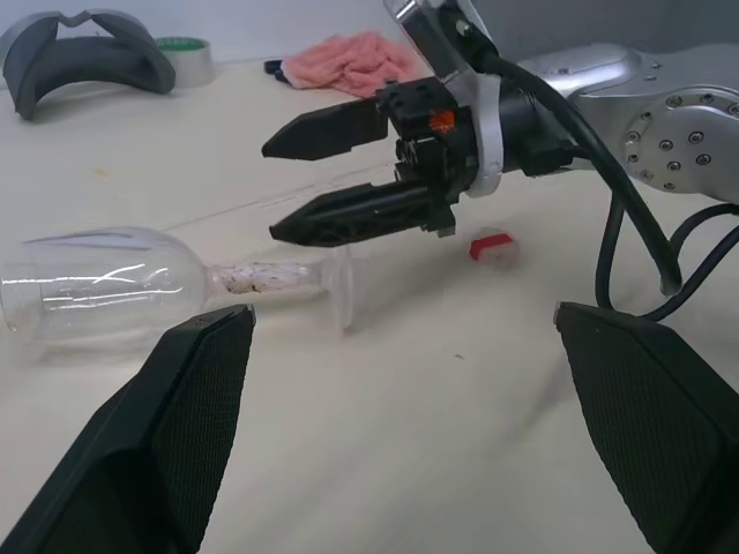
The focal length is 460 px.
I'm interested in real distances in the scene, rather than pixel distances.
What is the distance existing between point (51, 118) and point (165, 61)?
0.138 meters

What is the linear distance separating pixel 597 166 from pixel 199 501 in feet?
0.622

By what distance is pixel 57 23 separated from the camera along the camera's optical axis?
45.5cm

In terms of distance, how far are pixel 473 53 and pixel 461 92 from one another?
2.7cm

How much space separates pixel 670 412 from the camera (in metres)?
0.066

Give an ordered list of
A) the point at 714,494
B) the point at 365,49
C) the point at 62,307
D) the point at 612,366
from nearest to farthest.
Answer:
the point at 714,494
the point at 612,366
the point at 62,307
the point at 365,49

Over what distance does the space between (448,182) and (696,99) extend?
4.35 inches

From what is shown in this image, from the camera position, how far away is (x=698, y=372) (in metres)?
0.067

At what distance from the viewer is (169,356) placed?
71mm

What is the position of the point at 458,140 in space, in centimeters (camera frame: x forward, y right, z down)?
(21.1, 4.1, -6.4)

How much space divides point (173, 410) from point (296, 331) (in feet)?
0.674

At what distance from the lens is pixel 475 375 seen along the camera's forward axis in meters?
0.253

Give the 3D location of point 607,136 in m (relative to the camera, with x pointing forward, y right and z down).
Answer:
(0.218, 0.115, -0.069)

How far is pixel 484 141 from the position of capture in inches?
8.22

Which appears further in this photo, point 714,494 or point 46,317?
point 46,317

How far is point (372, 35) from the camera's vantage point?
0.637 m

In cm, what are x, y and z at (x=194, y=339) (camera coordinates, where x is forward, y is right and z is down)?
(7.5, -2.9, 1.0)

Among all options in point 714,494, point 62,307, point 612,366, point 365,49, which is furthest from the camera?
point 365,49

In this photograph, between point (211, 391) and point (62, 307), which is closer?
point (211, 391)

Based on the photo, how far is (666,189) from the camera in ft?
0.722

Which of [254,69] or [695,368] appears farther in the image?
[254,69]

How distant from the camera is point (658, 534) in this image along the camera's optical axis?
0.068 metres

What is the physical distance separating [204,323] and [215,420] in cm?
1.7
